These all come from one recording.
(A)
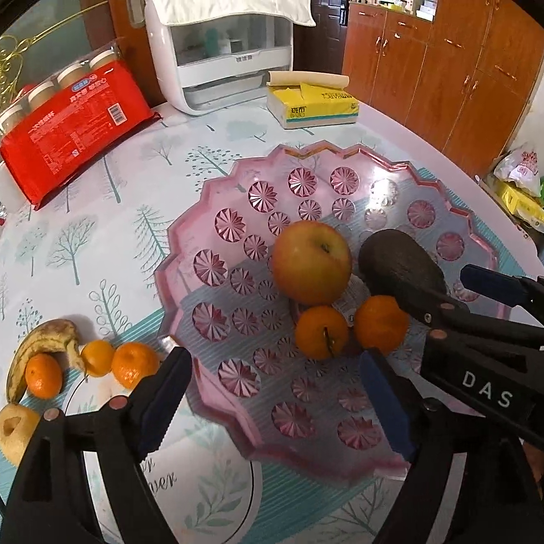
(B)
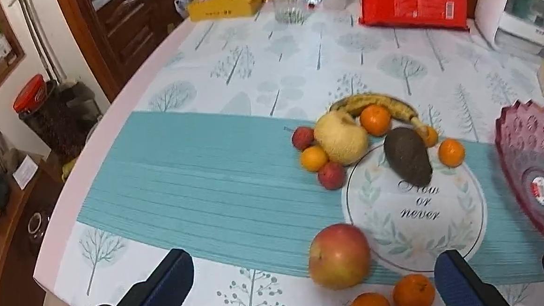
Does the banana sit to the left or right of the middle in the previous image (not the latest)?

Left.

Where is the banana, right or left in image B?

Right.

